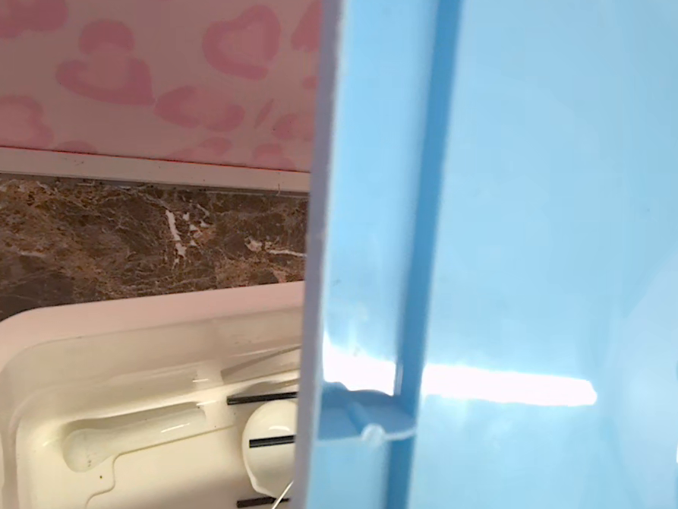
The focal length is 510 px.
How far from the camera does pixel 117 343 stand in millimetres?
210

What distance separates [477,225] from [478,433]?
43 mm

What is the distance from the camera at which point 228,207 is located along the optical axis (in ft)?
1.489

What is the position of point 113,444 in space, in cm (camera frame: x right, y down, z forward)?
(-15.2, 12.0, 32.2)

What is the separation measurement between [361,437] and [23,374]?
162 mm

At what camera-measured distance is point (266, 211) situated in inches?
18.64

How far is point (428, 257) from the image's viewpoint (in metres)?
0.102

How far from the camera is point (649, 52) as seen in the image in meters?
0.117

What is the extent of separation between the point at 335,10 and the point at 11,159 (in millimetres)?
402

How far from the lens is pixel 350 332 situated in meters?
0.097

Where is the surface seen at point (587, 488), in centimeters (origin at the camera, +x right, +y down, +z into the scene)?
(6.0, 5.4, 12.9)

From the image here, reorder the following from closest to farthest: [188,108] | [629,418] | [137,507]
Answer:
[629,418] < [137,507] < [188,108]

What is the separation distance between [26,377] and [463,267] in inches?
7.05

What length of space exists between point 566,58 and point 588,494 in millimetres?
95

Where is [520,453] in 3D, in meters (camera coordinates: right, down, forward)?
(0.040, 0.043, 0.118)

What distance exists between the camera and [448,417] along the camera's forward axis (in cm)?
10.9

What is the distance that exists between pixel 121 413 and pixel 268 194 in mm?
231

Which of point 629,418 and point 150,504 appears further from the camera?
point 150,504

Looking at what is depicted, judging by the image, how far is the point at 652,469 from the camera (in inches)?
5.41

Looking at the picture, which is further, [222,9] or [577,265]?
[222,9]

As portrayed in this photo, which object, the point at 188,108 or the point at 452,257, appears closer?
the point at 452,257

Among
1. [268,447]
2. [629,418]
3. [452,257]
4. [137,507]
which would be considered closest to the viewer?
[452,257]

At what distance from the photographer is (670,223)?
0.127 m
